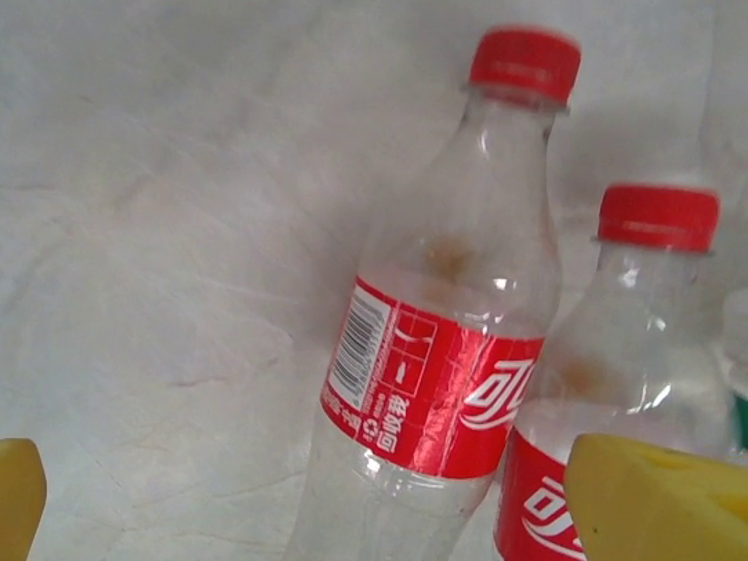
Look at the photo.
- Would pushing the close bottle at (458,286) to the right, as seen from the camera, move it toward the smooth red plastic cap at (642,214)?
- yes
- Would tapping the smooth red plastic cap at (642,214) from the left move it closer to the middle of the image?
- no
